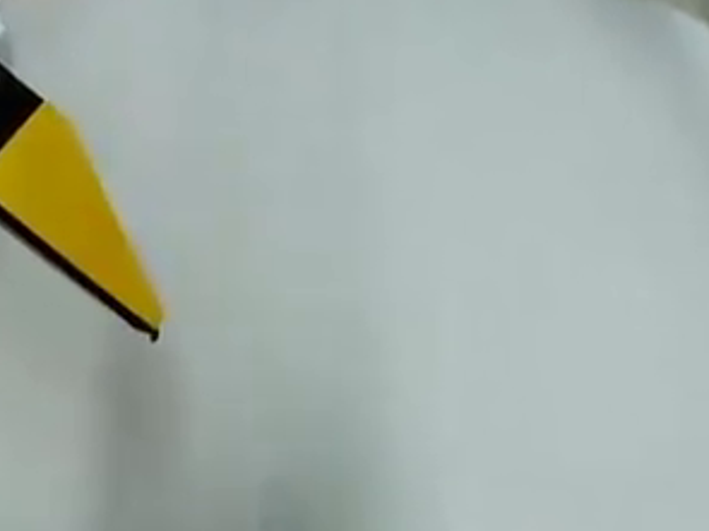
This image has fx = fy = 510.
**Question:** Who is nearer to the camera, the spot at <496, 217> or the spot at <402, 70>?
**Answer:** the spot at <496, 217>

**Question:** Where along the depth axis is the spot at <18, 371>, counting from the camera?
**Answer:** approximately 5.4 inches

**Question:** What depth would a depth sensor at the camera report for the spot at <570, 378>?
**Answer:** approximately 6.6 inches

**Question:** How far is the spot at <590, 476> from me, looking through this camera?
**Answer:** approximately 6.0 inches

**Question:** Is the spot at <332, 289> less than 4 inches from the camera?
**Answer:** nope

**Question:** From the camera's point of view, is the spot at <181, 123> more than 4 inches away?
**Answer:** yep

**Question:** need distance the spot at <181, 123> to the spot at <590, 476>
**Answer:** approximately 8.0 inches

